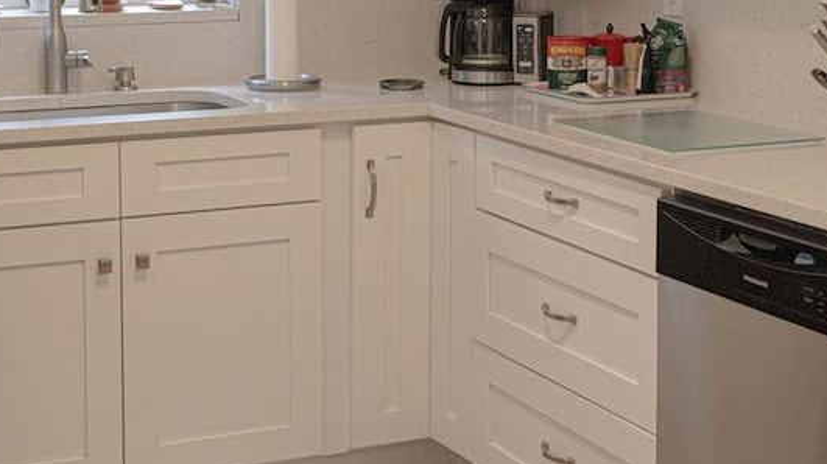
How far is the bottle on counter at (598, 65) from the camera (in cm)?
380.9
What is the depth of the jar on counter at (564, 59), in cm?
387.1
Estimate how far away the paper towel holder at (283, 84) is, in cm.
399.4
